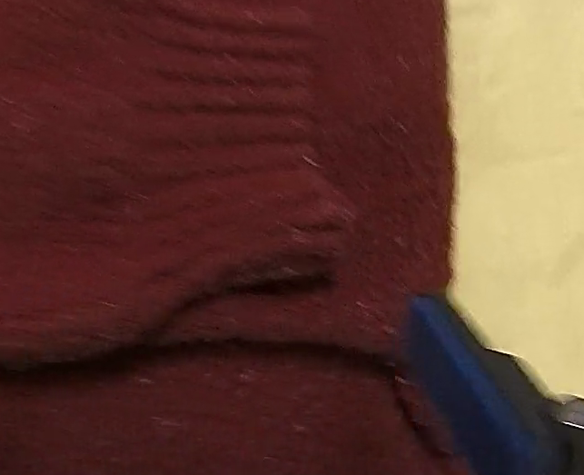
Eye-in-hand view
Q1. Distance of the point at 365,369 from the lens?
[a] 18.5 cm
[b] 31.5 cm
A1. a

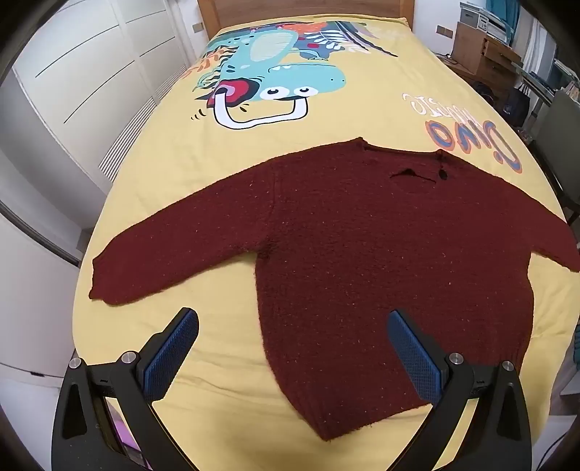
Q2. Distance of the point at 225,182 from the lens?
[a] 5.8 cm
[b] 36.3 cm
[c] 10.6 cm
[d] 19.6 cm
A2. b

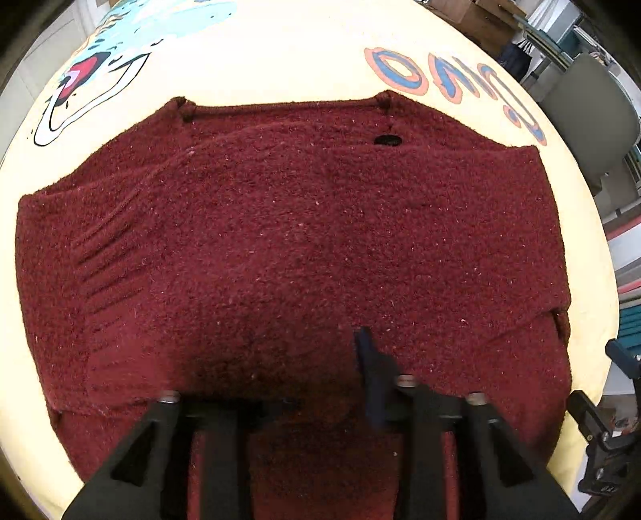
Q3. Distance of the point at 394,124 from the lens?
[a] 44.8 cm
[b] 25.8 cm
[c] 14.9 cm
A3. c

